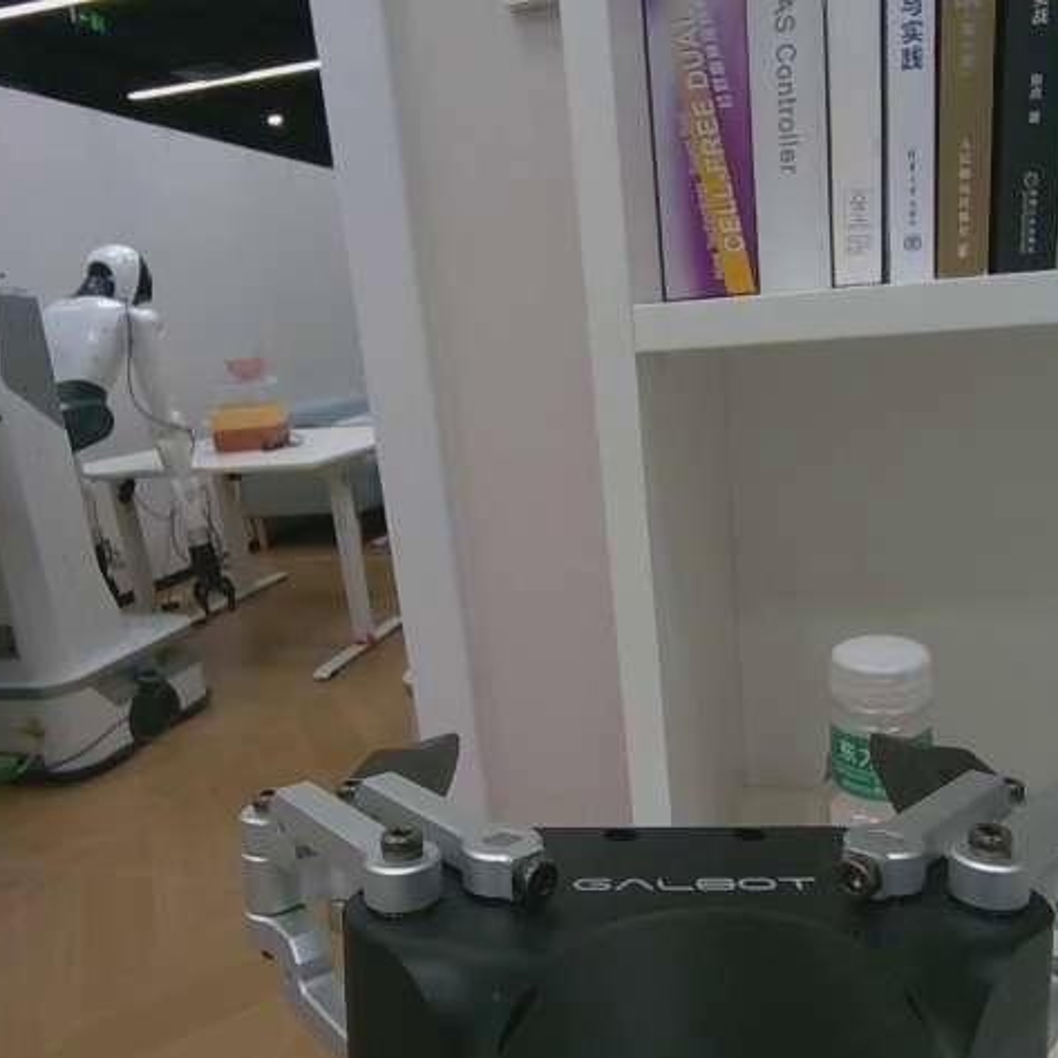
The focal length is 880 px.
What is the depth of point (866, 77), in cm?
34.3
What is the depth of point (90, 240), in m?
3.552
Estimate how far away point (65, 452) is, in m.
2.268
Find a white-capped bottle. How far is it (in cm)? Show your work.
Location: (882, 683)
Opposite edges: (830, 730), (931, 730)
Size in the image = 931 - 830 = 101 px
Physical size ≈ 3.9 cm
Distance = focal length · physical size / size in the image = 880 · 3.9 / 101 = 34.0 cm
